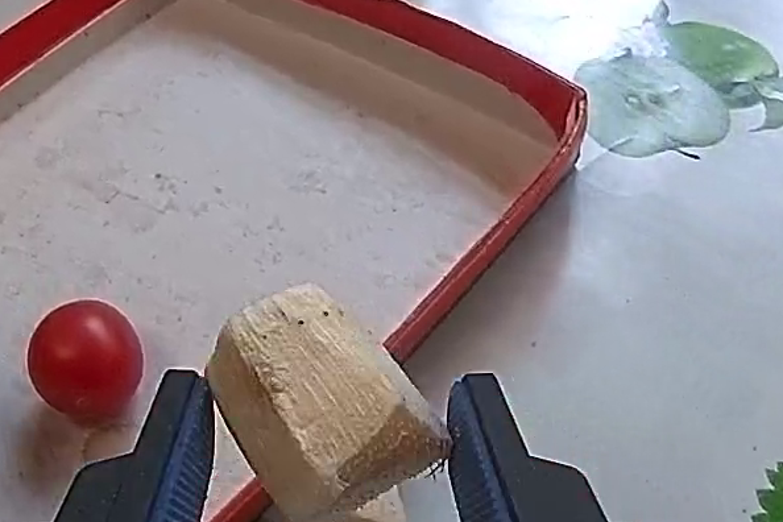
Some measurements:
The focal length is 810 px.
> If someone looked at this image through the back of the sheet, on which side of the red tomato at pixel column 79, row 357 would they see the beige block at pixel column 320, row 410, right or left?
Left
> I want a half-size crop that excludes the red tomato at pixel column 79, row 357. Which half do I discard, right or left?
Left
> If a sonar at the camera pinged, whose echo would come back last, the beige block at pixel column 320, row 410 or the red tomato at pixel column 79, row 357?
The red tomato
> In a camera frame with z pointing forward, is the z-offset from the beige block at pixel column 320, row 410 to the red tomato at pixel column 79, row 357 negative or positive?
Positive
